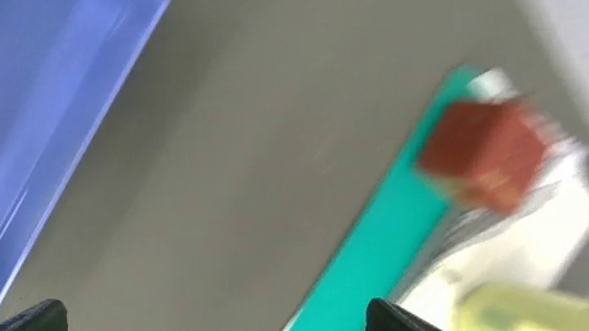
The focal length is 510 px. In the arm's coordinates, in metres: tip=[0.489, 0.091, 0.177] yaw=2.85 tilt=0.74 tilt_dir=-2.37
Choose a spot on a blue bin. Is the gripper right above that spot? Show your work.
Blue bin: at (23, 25)
Where the gripper would land: (106, 216)
Error right in the image ≈ -0.038 m
Error up in the image ≈ 0.097 m
Image right, in the arm's axes = (cos(yaw), sin(yaw)) = (cos(2.85), sin(2.85)) = (-0.958, 0.287)
Image up, in the arm's axes = (-sin(yaw), cos(yaw)) = (-0.287, -0.958)
Move = error right × image right + error up × image up = -0.038 × (-0.958, 0.287) + 0.097 × (-0.287, -0.958) = (0.009, -0.104) m
Goal = tip + move = (0.489, 0.091) + (0.009, -0.104) = (0.498, -0.013) m
Distance to move = √(0.009² + (-0.104)²) = 0.104 m
Lined up (within 0.02 m)? 0.104 ≥ 0.02, so no
